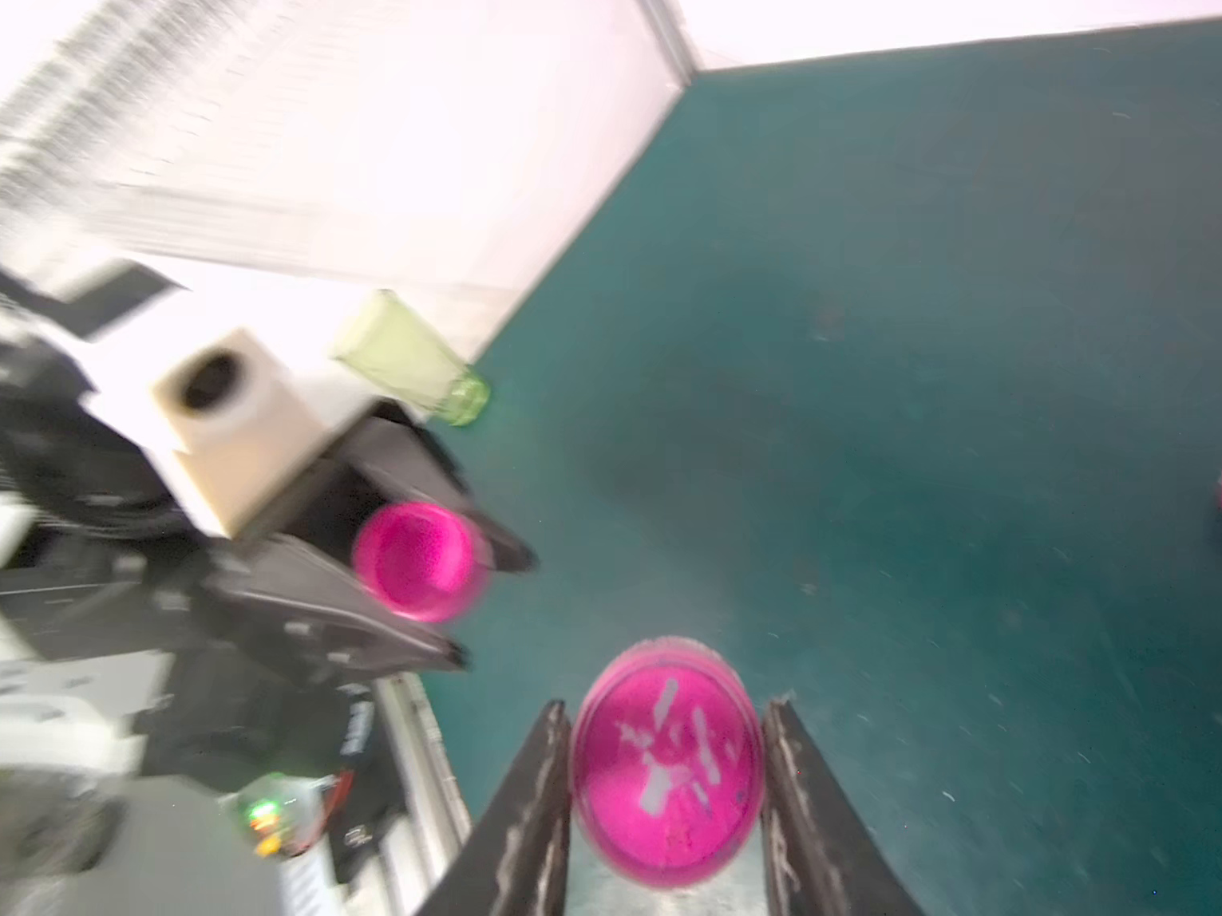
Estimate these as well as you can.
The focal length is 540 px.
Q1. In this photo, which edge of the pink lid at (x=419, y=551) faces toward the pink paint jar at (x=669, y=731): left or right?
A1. Right

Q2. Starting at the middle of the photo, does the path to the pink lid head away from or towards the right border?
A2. Away from

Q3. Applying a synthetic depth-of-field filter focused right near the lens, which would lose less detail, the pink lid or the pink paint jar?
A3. The pink paint jar

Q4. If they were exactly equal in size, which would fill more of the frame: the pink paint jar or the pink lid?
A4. The pink paint jar

